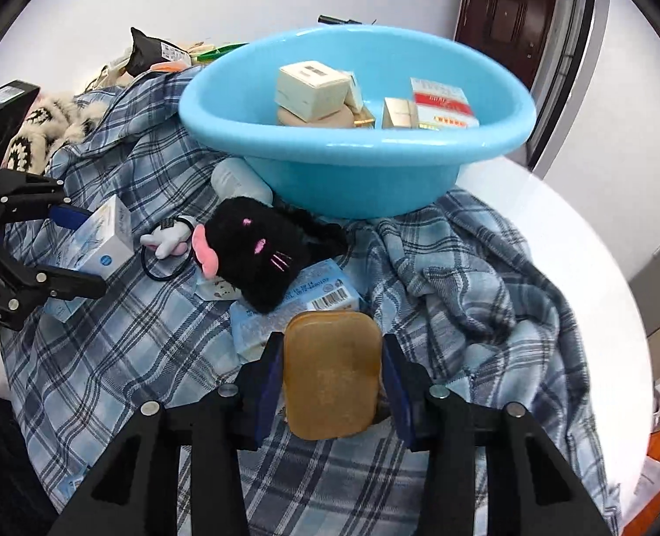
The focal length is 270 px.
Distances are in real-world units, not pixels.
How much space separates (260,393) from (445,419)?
5.7cm

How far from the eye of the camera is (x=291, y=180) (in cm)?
18.0

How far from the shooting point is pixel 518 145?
11.6 centimetres

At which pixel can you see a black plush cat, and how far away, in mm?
(262,254), 137 mm

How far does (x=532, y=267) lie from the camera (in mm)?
166

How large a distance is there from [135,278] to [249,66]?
25.0 centimetres

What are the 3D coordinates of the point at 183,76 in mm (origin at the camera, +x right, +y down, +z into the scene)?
(-171, -225, 219)

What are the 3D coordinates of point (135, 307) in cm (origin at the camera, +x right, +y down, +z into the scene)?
(-15.6, 3.1, 17.2)

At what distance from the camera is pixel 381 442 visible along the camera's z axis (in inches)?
5.26

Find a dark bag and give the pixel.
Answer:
(152,53)

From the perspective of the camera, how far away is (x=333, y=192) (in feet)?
0.594

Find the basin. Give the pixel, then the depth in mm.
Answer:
(354, 175), 157 mm

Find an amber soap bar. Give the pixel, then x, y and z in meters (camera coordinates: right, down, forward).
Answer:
(332, 372), at (0.001, 0.047, 0.116)

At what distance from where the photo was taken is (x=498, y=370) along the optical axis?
122 millimetres

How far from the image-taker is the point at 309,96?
205mm

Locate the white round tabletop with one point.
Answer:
(572, 241)

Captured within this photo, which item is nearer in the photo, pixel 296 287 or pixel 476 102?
pixel 296 287

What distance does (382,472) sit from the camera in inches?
4.82

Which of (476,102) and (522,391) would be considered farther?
(476,102)

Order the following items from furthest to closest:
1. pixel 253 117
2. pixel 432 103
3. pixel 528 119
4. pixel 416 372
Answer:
pixel 253 117
pixel 432 103
pixel 528 119
pixel 416 372

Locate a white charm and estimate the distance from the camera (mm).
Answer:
[168,241], 185 mm

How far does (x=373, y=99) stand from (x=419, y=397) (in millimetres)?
352

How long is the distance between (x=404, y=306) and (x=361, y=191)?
8.3cm
